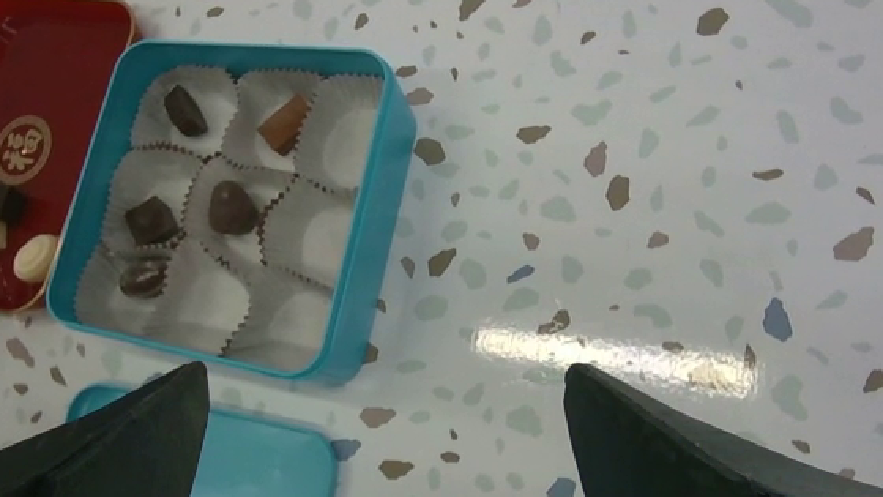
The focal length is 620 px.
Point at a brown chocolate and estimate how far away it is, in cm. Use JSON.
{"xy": [281, 128], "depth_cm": 38.8}
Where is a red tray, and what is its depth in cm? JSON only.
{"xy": [33, 59], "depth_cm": 48.4}
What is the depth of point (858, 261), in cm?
30.4
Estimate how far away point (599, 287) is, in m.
0.335
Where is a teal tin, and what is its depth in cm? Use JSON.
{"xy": [149, 59], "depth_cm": 39.5}
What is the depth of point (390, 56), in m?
0.398
